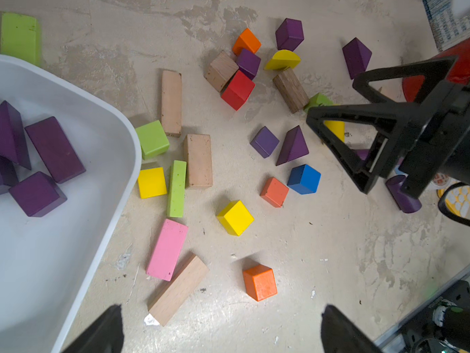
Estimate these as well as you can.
Q1. whats the distance gripper tips -> the storage bin at column 105, row 235
Give it in meters.
A1. Roughly 0.141 m.

